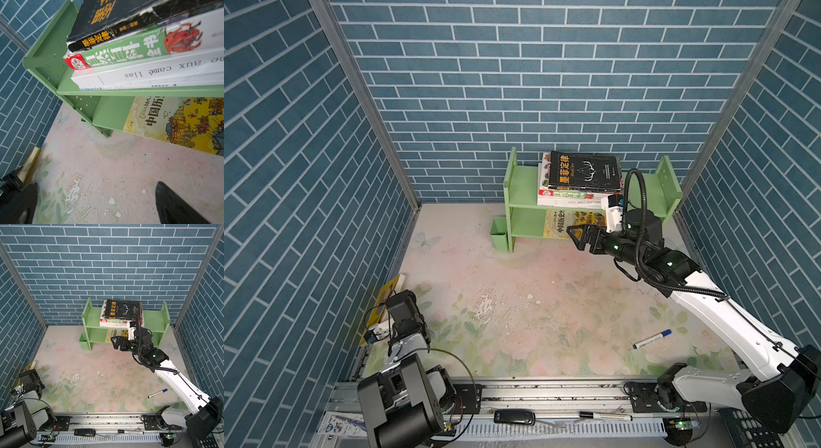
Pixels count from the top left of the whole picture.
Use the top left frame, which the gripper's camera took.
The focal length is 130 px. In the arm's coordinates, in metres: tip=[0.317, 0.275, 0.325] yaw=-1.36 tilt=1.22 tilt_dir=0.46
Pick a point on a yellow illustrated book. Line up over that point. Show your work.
Yellow illustrated book: pixel (193, 126)
Where the gripper would land: (165, 212)
Error right in the image ≈ 0.109 m
Error up in the image ≈ 0.114 m
Image right, in the arm's axes = (cos(yaw), sin(yaw)) = (cos(-1.36), sin(-1.36)) = (0.209, -0.978)
Image up, in the arm's axes = (-sin(yaw), cos(yaw)) = (0.978, 0.209)
Move = error right · image right + error up · image up = 0.109 · (0.209, -0.978) + 0.114 · (0.978, 0.209) = (0.134, -0.083) m
Goal = tip + move = (0.317, 0.275) + (0.134, -0.083) = (0.451, 0.192) m
Distance to move = √(0.134² + (-0.083)²) = 0.158 m
Already lined up (within 0.02 m)? 0.158 ≥ 0.02, so no
